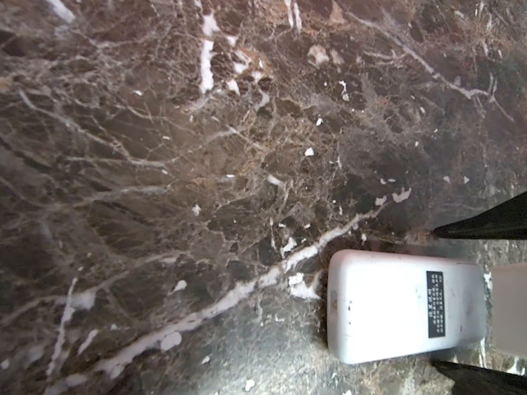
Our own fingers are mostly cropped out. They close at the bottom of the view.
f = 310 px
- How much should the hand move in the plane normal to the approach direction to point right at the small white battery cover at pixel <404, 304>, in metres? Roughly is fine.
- To center the small white battery cover at pixel <404, 304> on the tool axis, the gripper moves 0.06 metres to the right and 0.04 metres down.
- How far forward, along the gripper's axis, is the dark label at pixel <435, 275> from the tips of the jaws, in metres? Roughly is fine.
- That'd be 0.10 metres.
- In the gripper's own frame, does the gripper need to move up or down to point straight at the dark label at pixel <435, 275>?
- For pointing at the dark label at pixel <435, 275>, the required vertical shift in gripper coordinates is down.
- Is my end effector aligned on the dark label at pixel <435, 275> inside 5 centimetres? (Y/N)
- N
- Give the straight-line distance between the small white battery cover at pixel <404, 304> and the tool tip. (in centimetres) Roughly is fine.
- About 10 centimetres from the small white battery cover at pixel <404, 304>.
